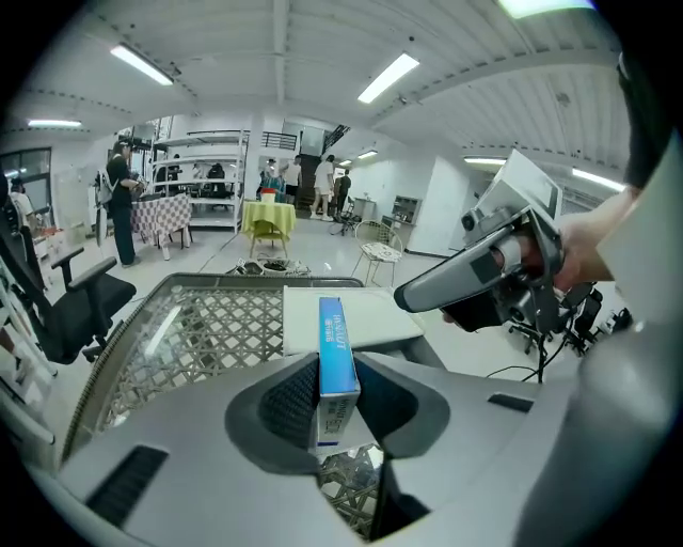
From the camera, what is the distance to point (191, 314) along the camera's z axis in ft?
0.941

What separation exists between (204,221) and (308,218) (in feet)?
7.855

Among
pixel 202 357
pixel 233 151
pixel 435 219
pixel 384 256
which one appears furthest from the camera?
pixel 233 151

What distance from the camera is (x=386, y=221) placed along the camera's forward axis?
4084mm

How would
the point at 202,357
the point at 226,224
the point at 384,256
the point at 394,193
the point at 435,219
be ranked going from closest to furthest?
the point at 202,357 < the point at 384,256 < the point at 226,224 < the point at 435,219 < the point at 394,193

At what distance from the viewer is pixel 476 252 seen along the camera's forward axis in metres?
0.089

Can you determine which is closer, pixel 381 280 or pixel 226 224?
pixel 381 280

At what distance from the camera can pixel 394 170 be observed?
4051 mm

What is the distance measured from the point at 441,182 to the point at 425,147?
0.921m

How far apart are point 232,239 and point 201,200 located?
3.811 feet

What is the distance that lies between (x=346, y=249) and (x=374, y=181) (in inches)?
137.12

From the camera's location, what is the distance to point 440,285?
4.10 inches

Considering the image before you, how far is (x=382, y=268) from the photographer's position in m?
2.629

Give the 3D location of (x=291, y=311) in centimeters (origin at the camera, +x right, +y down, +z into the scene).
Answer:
(-7.1, 5.9, 24.3)

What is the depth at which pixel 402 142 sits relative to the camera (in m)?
3.204

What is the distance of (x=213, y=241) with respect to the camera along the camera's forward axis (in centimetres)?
225.3

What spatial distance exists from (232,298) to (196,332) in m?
0.127

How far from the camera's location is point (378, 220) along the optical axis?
4.904 meters

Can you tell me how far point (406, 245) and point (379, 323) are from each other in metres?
3.908

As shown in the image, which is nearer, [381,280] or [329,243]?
[381,280]

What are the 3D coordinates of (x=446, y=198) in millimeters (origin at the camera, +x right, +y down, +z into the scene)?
(2648, -1834, 3245)

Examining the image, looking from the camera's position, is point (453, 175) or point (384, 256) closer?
point (384, 256)

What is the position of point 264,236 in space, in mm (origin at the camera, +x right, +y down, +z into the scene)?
(-966, -494, 1999)
